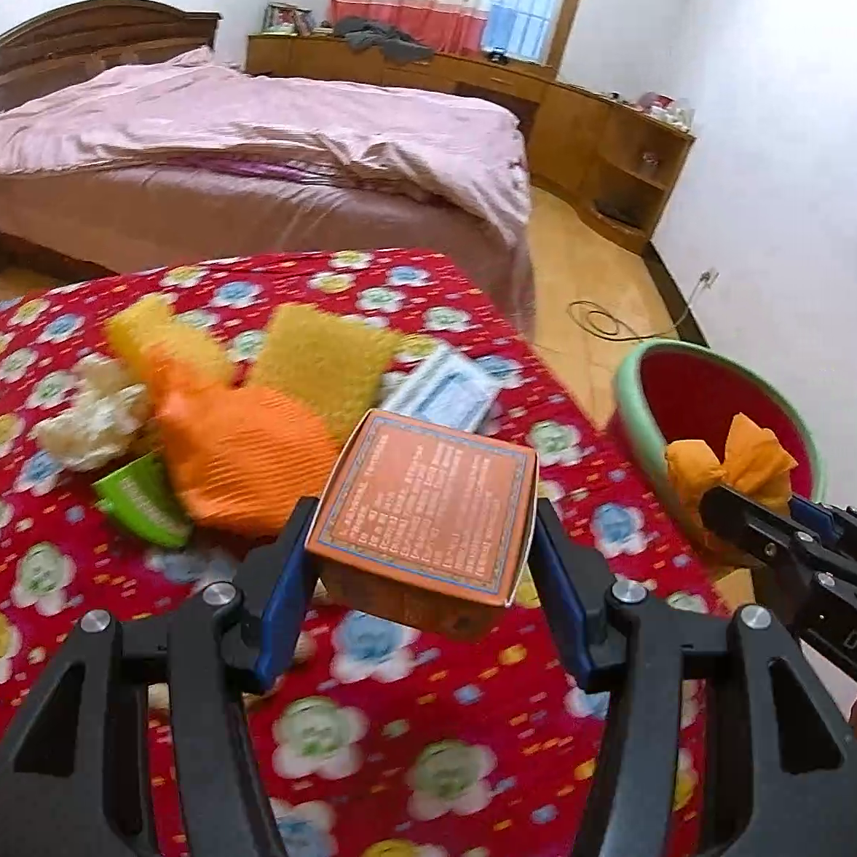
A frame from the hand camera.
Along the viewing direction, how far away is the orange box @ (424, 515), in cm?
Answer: 10.0 centimetres
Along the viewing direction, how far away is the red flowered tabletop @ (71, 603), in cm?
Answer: 14.7 centimetres
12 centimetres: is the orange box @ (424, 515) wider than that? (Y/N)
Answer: N
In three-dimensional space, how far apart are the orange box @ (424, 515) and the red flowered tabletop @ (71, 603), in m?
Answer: 0.195 metres
